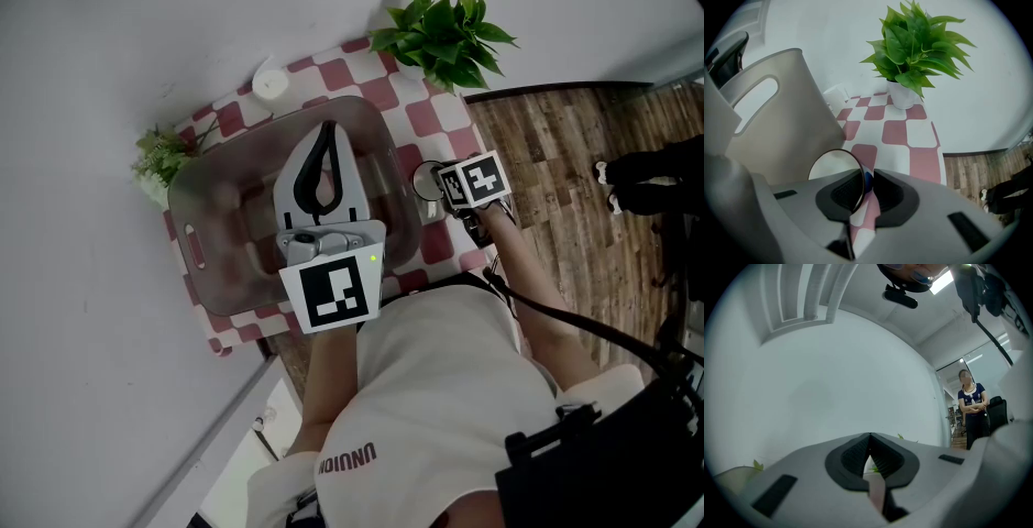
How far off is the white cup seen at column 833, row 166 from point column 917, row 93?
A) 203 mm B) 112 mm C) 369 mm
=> A
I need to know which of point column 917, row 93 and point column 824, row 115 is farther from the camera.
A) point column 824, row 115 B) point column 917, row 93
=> A
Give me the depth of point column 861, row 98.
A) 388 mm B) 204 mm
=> A
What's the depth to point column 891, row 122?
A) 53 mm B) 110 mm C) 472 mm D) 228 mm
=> D
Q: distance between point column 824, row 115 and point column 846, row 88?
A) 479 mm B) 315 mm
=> B
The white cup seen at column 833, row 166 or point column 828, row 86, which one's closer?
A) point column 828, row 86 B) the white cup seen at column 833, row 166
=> B
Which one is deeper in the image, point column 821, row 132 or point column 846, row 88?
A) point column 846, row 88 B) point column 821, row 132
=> A
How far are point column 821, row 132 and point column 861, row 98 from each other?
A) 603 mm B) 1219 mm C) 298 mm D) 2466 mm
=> C
